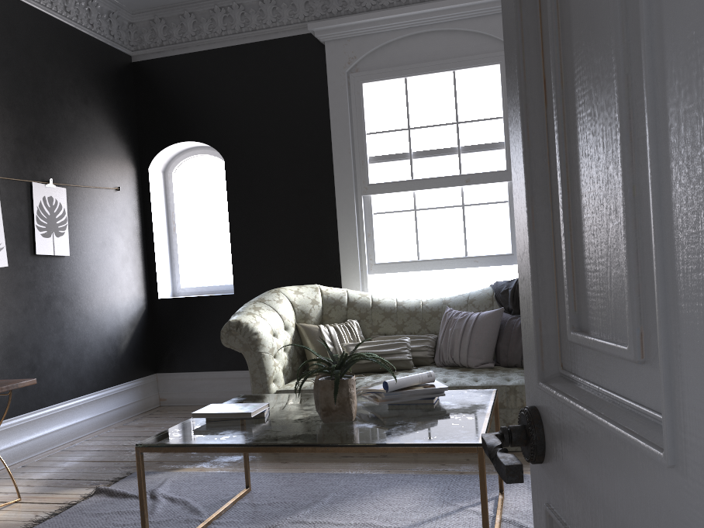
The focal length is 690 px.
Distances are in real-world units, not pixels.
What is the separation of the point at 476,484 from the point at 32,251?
3.79 metres

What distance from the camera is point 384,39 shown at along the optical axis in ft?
20.2

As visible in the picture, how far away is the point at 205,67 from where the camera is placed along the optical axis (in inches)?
266

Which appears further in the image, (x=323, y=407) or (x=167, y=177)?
(x=167, y=177)

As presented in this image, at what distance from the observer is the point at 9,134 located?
205 inches

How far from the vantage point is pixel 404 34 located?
241 inches

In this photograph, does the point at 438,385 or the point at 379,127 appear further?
the point at 379,127

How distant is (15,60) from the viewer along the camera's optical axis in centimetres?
535

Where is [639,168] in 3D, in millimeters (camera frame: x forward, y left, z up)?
(620, -257, 85)

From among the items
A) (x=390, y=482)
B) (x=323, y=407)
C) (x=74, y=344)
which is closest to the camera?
(x=323, y=407)

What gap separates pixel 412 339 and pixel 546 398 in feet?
15.0

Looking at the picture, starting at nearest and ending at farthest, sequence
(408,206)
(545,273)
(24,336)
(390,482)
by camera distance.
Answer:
(545,273) → (390,482) → (24,336) → (408,206)

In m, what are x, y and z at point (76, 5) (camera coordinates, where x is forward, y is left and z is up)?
(6.07, 2.40, 2.25)

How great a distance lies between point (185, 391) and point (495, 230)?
3401 millimetres

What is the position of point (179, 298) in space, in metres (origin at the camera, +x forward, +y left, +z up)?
(6.86, 1.72, -0.35)

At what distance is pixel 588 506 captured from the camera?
749 mm

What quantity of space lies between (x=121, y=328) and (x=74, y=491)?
2432mm

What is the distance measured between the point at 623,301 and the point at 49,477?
467cm

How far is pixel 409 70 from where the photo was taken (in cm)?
614

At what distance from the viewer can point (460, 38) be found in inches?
238

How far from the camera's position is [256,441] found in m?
2.77

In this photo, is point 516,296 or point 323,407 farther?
point 516,296

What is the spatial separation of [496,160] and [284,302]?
222 cm
